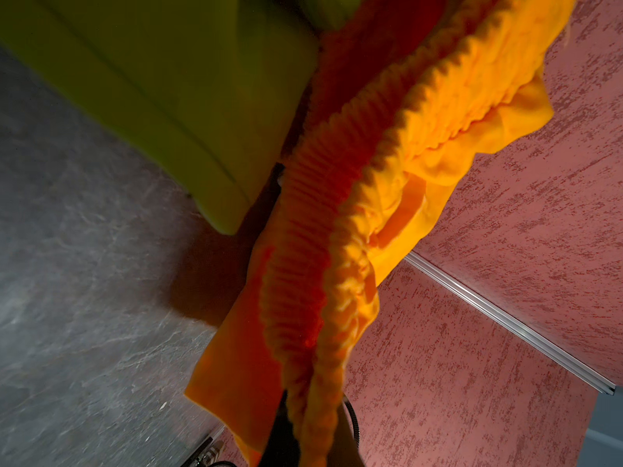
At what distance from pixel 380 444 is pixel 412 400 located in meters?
0.159

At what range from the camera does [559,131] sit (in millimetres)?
367

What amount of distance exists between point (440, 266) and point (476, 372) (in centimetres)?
34.0

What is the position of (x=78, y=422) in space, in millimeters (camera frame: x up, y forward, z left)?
(-90, 132, 119)

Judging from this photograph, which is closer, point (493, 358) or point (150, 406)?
point (150, 406)

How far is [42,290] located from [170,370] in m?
0.150

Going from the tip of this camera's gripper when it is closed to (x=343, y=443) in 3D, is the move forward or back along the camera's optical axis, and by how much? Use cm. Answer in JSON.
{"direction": "back", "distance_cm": 3.1}

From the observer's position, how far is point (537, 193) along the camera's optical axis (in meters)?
0.460

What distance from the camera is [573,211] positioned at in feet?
1.460

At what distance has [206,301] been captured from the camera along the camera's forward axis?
0.191 m

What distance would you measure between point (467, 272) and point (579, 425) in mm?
563

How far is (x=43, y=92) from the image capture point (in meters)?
0.055

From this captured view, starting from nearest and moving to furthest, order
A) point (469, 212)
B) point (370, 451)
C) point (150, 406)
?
point (150, 406) < point (469, 212) < point (370, 451)

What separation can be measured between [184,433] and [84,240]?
40.7 centimetres

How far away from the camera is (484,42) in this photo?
0.239 ft

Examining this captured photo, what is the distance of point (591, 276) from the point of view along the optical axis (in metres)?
0.530

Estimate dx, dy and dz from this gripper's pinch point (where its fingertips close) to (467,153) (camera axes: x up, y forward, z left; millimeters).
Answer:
(80, 11, -64)

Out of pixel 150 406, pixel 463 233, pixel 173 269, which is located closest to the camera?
pixel 173 269

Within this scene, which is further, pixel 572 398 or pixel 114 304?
pixel 572 398

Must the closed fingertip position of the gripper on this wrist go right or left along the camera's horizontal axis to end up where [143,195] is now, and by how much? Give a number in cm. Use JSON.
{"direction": "left", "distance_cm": 5.7}

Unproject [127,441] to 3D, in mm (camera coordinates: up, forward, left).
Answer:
(-151, 203, 143)

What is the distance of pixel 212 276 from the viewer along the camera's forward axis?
0.175 metres

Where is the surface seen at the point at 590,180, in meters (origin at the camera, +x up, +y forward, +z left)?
(0.073, 0.392, -0.412)

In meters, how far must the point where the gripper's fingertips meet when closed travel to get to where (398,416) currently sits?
0.943

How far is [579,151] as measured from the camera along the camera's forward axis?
14.59 inches

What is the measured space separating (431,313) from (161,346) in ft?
3.114

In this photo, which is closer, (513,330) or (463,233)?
(463,233)
